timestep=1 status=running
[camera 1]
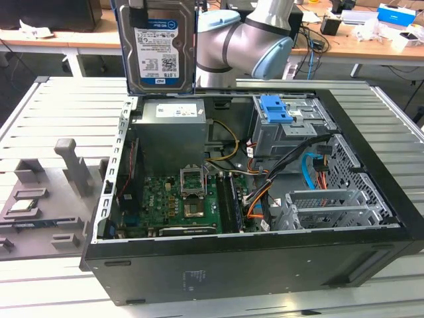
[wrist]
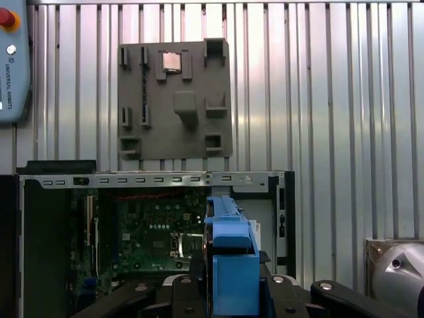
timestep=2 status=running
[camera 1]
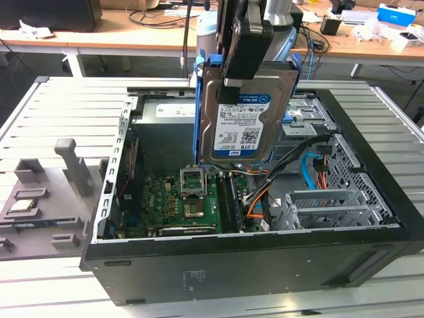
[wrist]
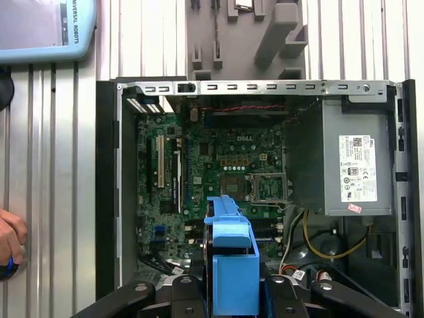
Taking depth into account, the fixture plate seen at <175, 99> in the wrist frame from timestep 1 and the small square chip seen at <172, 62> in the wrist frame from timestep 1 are 6.6 inches apart.
